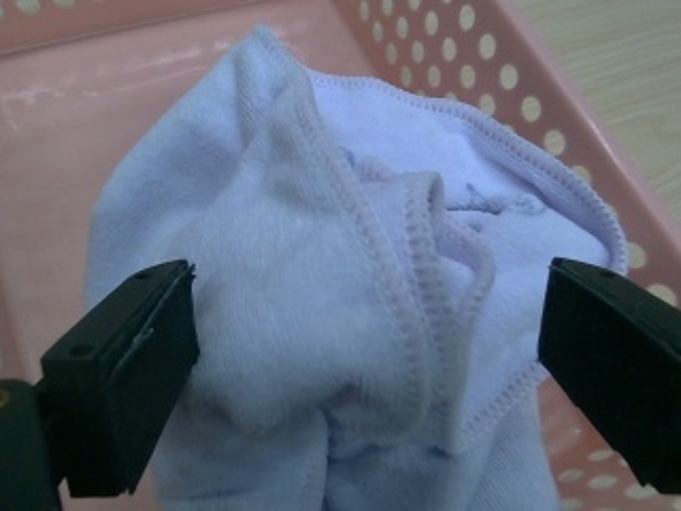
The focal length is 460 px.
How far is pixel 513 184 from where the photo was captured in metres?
0.167

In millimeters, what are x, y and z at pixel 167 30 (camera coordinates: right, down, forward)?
(-90, -117, 236)

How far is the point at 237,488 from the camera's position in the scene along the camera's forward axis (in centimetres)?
11.1

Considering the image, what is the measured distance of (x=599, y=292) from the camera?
82 mm

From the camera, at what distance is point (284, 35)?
0.813 feet

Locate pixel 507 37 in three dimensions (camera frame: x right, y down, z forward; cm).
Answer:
(6.0, -7.9, 16.8)

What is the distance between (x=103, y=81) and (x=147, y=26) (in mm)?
41

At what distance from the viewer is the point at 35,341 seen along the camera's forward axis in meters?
0.172

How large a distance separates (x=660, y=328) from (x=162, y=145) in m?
0.138

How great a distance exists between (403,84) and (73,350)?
204mm

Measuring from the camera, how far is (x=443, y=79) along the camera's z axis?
0.204m

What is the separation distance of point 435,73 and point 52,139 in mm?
175

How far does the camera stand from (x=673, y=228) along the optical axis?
14.2 cm

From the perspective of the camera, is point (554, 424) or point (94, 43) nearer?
point (554, 424)

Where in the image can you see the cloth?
[341,288]

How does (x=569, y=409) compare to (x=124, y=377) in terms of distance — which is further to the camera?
(x=569, y=409)

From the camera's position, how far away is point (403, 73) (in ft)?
0.744

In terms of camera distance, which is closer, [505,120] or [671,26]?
[505,120]
